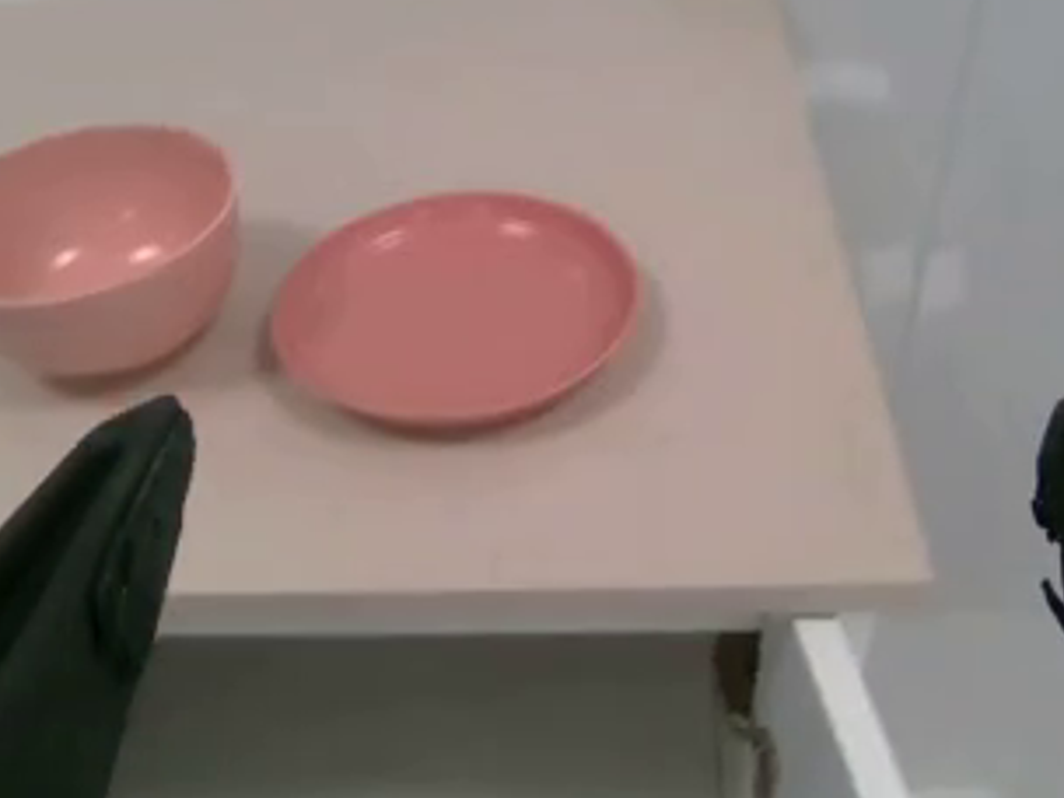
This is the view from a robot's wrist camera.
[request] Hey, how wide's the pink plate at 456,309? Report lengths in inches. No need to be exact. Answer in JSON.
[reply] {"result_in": 7}
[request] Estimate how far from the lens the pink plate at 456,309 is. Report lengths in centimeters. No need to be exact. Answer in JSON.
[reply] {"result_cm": 55}
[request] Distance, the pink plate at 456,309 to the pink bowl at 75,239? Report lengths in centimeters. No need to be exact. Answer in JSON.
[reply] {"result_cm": 20}
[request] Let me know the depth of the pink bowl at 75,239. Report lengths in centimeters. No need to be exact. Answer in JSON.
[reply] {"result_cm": 57}
